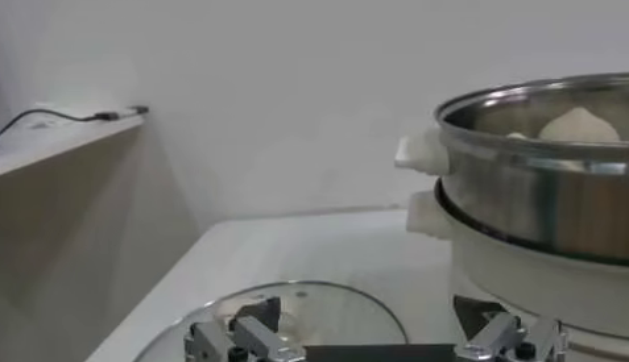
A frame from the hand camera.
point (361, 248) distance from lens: 0.623 m.
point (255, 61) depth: 0.710 m.
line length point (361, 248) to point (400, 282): 0.109 m.
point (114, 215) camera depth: 0.842 m.
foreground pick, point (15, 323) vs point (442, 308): Point (442, 308).
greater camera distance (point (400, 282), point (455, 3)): Point (455, 3).
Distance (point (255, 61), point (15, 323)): 0.793 m.
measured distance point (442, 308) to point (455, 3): 0.437 m.
